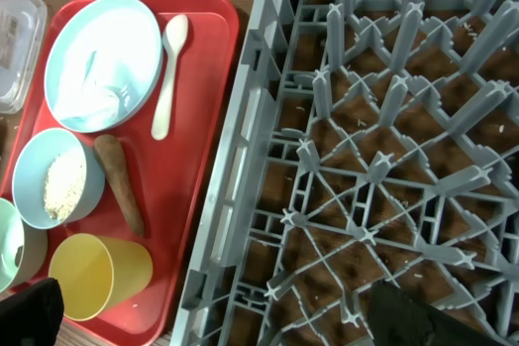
After a quarter turn to the left, which edge would the cup be closer to, the top or bottom?
bottom
During a right-to-left gripper sweep in the camera's view, is the cup reached after or before the gripper's present spot?
after
If a marble started at the tray seen at (168, 162) and rolled straight toward the left edge of the photo, would it cross the photo's centre line?
no
